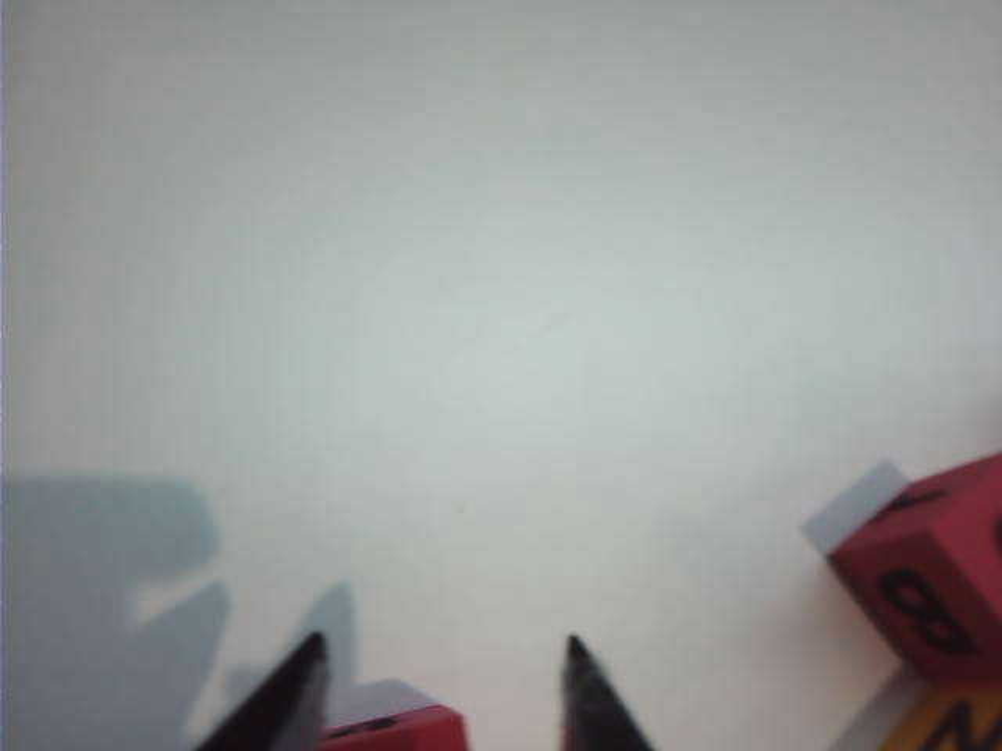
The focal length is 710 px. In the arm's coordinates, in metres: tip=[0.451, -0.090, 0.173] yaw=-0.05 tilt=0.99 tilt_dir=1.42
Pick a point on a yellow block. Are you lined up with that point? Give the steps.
Yellow block: pixel (958, 718)
Where the gripper would land, going straight down: (408, 704)
Gap right in the picture ≈ 0.166 m
Gap up in the picture ≈ 0.000 m
Picture right, in the arm's axes = (cos(yaw), sin(yaw)) = (cos(-0.05), sin(-0.05)) = (0.999, -0.050)
Picture up, in the arm's axes = (-sin(yaw), cos(yaw)) = (0.050, 0.999)
Move = gap right × picture right + gap up × picture up = 0.166 × (0.999, -0.050) + 0.000 × (0.050, 0.999) = (0.166, -0.008) m
Target = tip + move = (0.451, -0.090) + (0.166, -0.008) = (0.617, -0.098) m
Length of the move = √(0.166² + (-0.008)²) = 0.166 m
Lined up (within 0.02 m)? 0.166 ≥ 0.02, so no
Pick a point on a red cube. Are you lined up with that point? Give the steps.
Red cube: pixel (919, 567)
Where the gripper would land, going straight down: (408, 704)
Gap right in the picture ≈ 0.152 m
Gap up in the picture ≈ 0.043 m
Picture right, in the arm's axes = (cos(yaw), sin(yaw)) = (cos(-0.05), sin(-0.05)) = (0.999, -0.050)
Picture up, in the arm's axes = (-sin(yaw), cos(yaw)) = (0.050, 0.999)
Move = gap right × picture right + gap up × picture up = 0.152 × (0.999, -0.050) + 0.043 × (0.050, 0.999) = (0.154, 0.035) m
Target = tip + move = (0.451, -0.090) + (0.154, 0.035) = (0.605, -0.055) m
Length of the move = √(0.154² + 0.035²) = 0.158 m
Lined up (within 0.02 m)? 0.158 ≥ 0.02, so no
